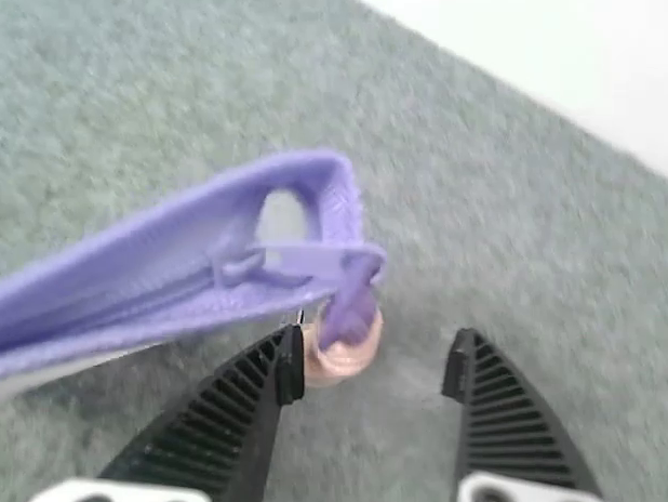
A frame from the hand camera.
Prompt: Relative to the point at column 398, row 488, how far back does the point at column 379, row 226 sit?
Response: About 6.3 cm further away.

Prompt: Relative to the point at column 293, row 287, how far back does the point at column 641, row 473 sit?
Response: About 18.2 cm further away.

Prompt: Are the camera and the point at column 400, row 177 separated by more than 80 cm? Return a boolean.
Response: false

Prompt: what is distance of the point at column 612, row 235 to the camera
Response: Roughly 33.3 cm.

